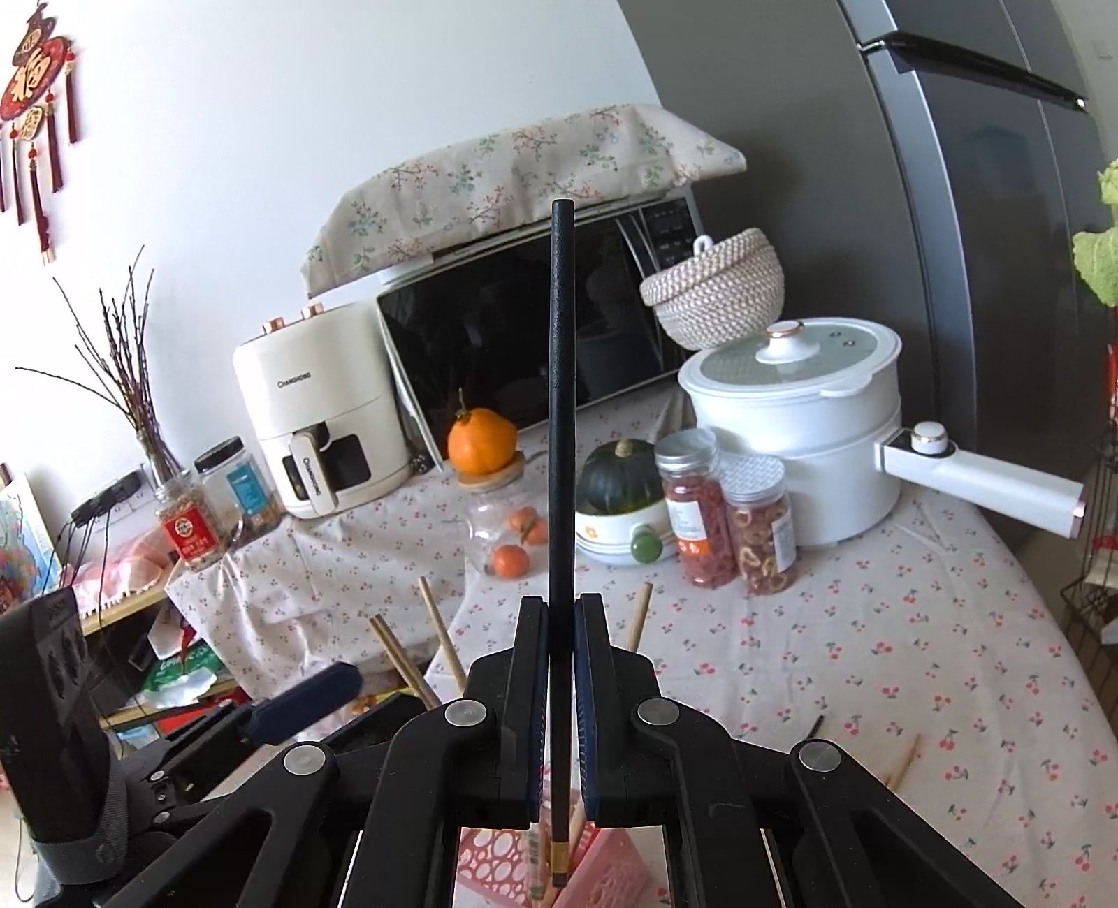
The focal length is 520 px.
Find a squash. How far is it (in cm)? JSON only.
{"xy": [483, 439], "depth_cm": 56.9}
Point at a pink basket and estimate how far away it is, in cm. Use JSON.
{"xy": [611, 874], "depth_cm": 21.0}
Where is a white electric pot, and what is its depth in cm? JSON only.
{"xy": [809, 392], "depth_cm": 39.0}
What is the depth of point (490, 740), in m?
0.075
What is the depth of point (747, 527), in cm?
42.8
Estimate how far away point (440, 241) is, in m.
0.577
